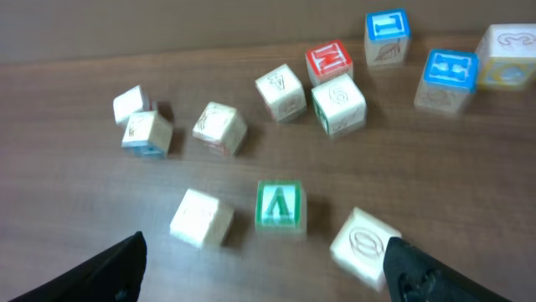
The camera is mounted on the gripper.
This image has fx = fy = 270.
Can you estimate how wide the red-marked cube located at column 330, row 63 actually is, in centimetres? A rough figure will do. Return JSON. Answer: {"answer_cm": 3}
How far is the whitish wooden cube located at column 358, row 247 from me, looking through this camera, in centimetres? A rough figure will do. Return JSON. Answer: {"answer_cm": 16}
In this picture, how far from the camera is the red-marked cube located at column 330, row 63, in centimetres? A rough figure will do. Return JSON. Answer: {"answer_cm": 22}
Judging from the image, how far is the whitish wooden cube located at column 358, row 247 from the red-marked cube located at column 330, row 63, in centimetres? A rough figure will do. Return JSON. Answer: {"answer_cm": 14}
